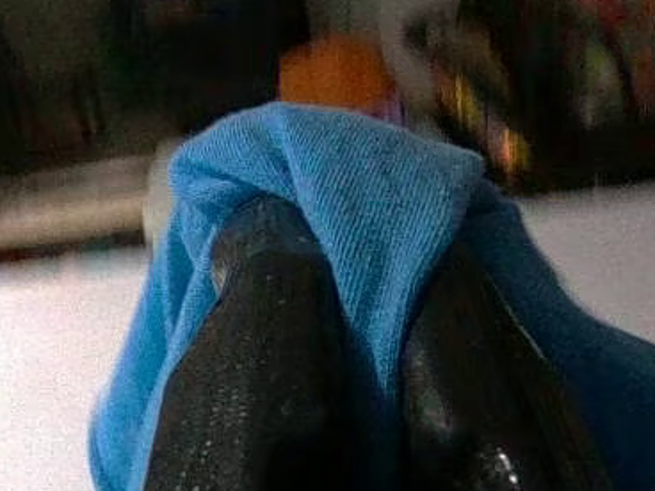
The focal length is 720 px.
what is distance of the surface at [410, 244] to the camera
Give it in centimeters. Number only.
7.4
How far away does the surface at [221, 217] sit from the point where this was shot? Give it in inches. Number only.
3.8
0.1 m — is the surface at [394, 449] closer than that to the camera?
Yes.
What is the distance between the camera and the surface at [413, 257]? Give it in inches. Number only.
2.8
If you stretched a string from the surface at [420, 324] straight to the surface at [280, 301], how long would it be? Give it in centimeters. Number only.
1.3
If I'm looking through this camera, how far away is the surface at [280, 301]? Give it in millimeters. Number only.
66
